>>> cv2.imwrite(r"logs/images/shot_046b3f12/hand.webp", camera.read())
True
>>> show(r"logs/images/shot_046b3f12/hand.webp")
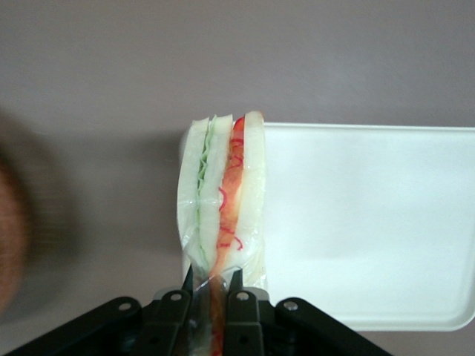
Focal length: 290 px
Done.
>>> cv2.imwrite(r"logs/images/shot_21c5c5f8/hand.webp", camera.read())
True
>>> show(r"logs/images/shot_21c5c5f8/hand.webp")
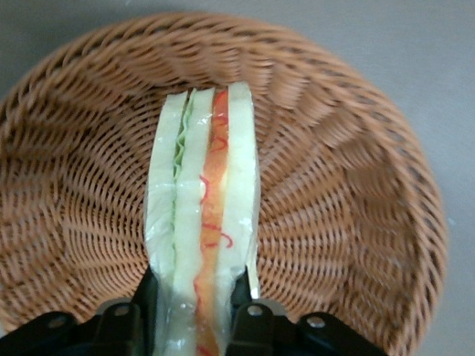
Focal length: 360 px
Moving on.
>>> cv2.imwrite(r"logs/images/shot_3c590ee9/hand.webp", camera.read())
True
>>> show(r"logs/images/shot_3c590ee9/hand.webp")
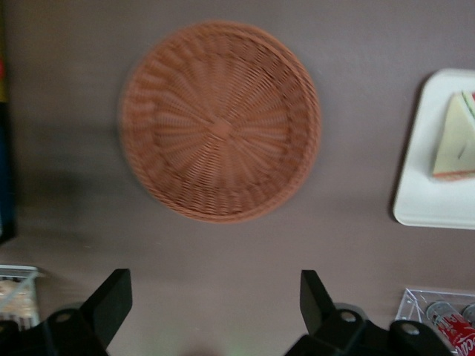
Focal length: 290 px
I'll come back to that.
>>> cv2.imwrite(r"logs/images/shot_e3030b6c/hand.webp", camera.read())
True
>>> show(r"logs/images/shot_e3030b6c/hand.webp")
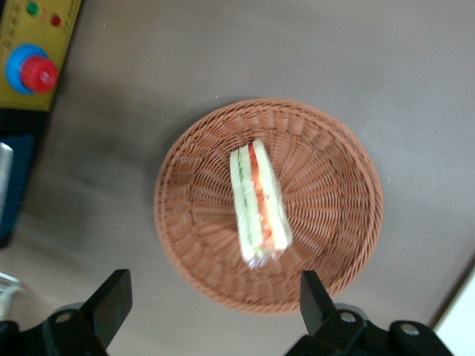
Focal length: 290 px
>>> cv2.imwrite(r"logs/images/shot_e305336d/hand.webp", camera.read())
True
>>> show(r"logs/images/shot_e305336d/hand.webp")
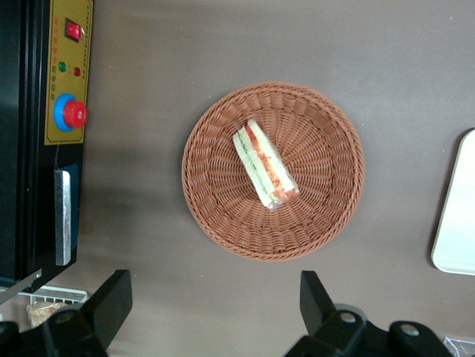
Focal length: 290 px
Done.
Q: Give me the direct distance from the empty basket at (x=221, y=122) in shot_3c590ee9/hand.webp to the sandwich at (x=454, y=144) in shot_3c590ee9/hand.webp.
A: 390 millimetres
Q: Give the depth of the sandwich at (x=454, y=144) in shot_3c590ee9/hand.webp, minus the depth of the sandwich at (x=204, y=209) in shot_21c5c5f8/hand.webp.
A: 336 millimetres
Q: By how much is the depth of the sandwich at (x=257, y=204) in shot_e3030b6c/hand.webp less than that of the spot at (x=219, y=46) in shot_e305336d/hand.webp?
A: 156 millimetres
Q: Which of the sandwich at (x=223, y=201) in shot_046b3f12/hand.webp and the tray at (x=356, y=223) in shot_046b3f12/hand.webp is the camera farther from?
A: The tray
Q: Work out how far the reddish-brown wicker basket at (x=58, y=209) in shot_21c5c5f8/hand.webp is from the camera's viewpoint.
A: 261 millimetres
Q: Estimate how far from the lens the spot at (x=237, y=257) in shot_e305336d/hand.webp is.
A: 561 millimetres
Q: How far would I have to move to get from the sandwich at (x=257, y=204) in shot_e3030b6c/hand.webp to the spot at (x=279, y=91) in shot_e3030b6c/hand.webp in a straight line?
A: 164 millimetres
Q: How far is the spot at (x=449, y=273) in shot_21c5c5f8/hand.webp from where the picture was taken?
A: 269 millimetres
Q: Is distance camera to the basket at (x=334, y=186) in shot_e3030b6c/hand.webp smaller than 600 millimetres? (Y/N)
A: Y
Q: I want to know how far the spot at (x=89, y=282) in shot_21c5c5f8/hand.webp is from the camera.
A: 276 millimetres
